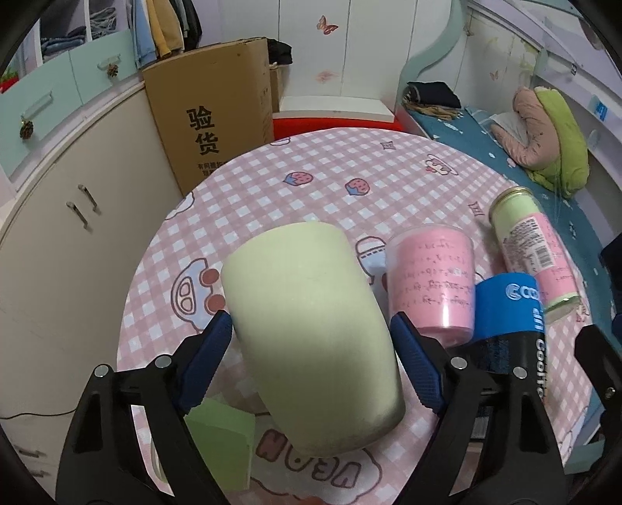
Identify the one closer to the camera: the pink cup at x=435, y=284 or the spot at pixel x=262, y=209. pink cup at x=435, y=284
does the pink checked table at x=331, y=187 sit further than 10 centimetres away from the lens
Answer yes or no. Yes
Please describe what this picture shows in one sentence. A black two-fingered gripper is positioned around a pale green cylindrical object on a round table with a pink checked cover, beside several other cylindrical containers, in a room with cabinets, cardboard boxes and a bed.
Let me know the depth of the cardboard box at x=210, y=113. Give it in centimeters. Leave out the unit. 73.2
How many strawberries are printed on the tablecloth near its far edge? Two strawberries.
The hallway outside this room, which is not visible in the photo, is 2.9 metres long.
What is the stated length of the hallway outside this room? The hallway is stated to be 2.9 metres long.
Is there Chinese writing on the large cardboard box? Yes, there is.
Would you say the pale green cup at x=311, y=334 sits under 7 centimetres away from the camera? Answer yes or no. No
